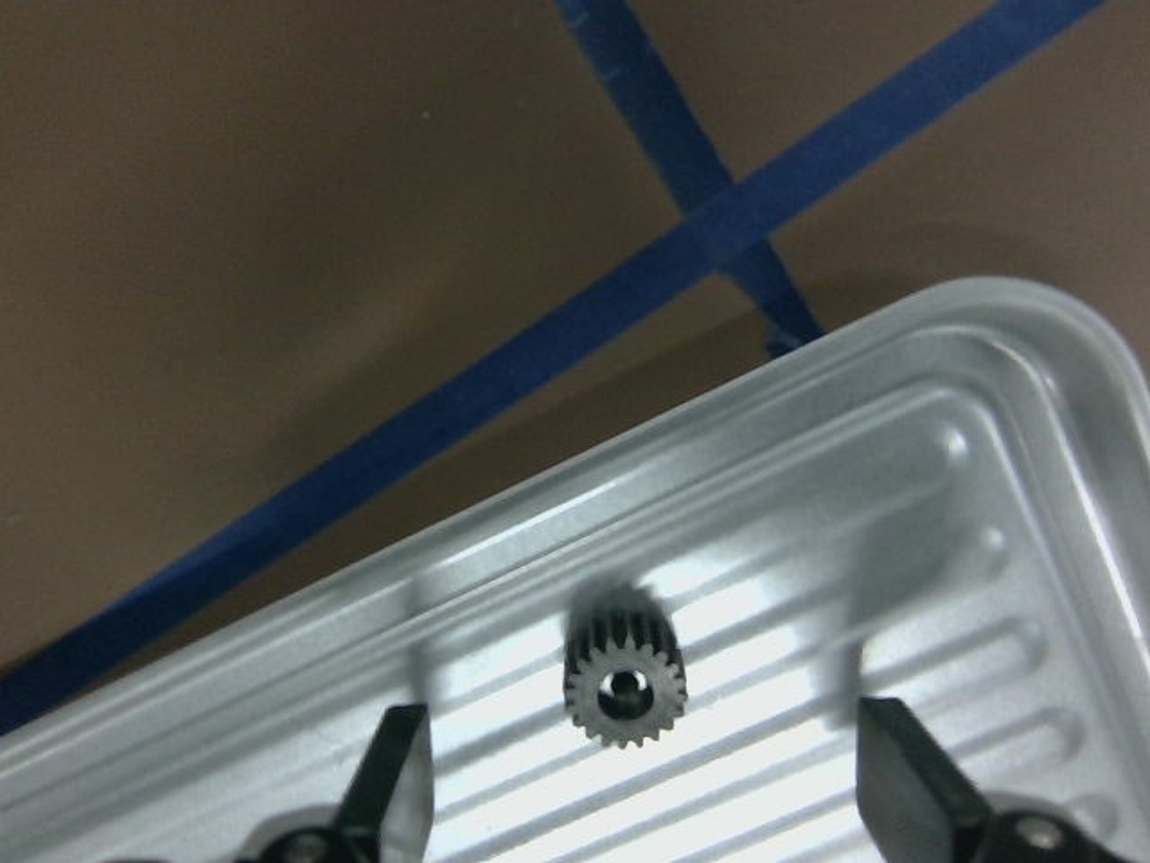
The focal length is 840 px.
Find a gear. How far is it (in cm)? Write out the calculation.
Pixel: (624, 682)
Endpoints: (625, 588), (625, 745)
Apparent size = 745 - 588 = 157 px
Real size ≈ 2.7 cm
Distance from the camera = focal length × real size / apparent size = 840 × 2.7 / 157 = 14.4 cm
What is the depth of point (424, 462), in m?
0.150
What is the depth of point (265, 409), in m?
0.149
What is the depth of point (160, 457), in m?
0.151
